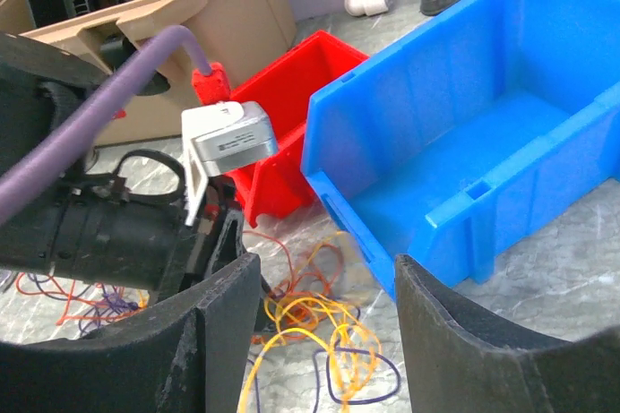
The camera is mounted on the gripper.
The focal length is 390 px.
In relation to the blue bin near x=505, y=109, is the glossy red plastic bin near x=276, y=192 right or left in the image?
left
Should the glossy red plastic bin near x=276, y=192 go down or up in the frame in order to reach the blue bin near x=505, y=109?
up
